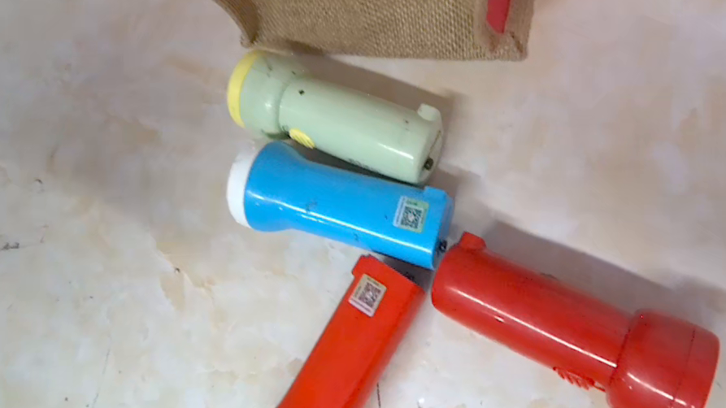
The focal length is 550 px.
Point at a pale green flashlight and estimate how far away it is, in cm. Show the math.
Location: (341, 125)
Opposite edges: (229, 82), (441, 149)
Size in the image = √((441 − 229)² + (149 − 82)²) = 222 px
Real size ≈ 12.5 cm
Depth = focal length × real size / size in the image = 550 × 12.5 / 222 = 31.0 cm
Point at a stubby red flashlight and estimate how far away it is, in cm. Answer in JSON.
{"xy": [570, 337], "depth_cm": 23.6}
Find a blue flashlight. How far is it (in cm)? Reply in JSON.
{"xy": [343, 205], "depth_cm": 28.4}
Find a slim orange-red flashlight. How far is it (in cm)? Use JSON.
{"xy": [331, 379], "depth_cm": 26.4}
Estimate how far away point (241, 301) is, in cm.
32.5
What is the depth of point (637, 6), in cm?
29.8
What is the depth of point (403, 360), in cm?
29.0
